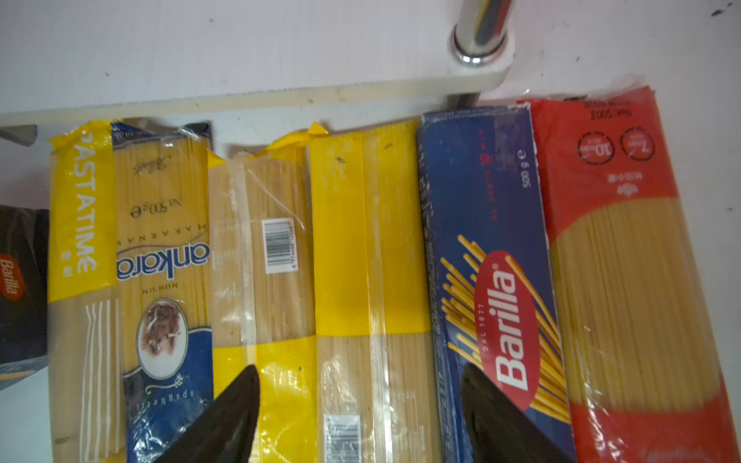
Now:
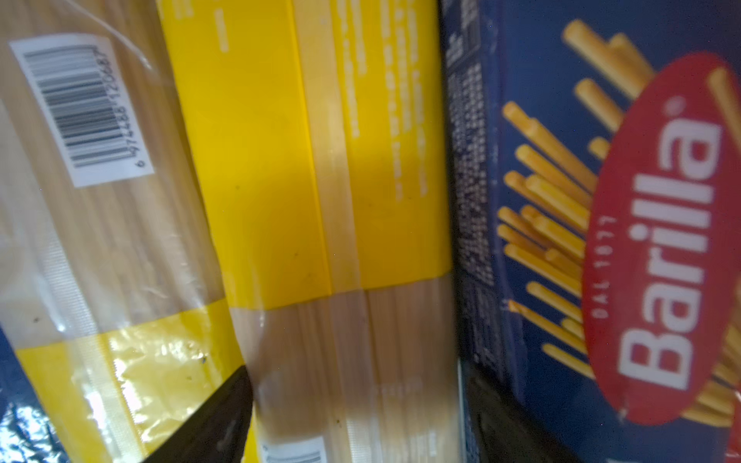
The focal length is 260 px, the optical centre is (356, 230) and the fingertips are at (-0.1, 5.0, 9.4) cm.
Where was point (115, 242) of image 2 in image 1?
[274, 300]
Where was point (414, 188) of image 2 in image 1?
[411, 287]
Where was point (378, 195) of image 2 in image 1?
[395, 289]
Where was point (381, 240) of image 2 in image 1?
[395, 310]
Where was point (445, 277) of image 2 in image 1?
[426, 333]
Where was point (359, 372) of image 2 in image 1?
[382, 379]
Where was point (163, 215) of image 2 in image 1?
[296, 289]
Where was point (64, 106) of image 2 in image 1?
[271, 242]
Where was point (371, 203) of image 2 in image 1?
[391, 292]
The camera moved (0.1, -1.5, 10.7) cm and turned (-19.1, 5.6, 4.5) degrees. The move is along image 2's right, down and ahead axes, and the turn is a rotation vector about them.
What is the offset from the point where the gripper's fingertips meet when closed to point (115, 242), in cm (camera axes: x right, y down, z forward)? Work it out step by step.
Match in image 1: (274, 300)
Lens distortion: small
Corrected for the turn = (274, 300) rotated by (19.1, -5.6, -4.5) degrees = (251, 220)
Parallax in x = 251 - 115 = 136 px
Pixels from centre = 251 - 356 = -105 px
Depth = (focal length * move right - pixels from centre * move ahead) / parallax = (260 * 0.1 - (-105) * 10.7) / 136 = (26 - (-1123.5)) / 136 = 1149.5 / 136 = 8.5 cm
Right of the camera = (x - centre x) * depth / focal length = (115 - 356) * 8.5 / 260 = -7.9 cm
Down from the camera = (y - centre y) * depth / focal length = (242 - 230) * 8.5 / 260 = 0.4 cm
Offset = (right, down, depth) - fingertips = (-7.9, 0.4, 8.5) - (-0.1, 5.0, 9.4) = (-7.8, -4.6, -0.9) cm
Between the fingers? no
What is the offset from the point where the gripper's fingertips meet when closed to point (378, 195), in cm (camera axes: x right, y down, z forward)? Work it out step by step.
Match in image 1: (395, 289)
Lens distortion: small
Corrected for the turn = (395, 289) rotated by (19.1, -5.6, -4.5) degrees = (370, 199)
Parallax in x = 370 - 378 = -8 px, too small to triangulate
Estimated depth: about 7.9 cm
Right of the camera = (x - centre x) * depth / focal length = (378 - 356) * 7.9 / 260 = 0.7 cm
Down from the camera = (y - centre y) * depth / focal length = (195 - 230) * 7.9 / 260 = -1.1 cm
Offset = (right, down, depth) - fingertips = (0.7, -1.1, 7.9) - (-0.1, 5.0, 9.4) = (0.8, -6.1, -1.5) cm
Between the fingers? no
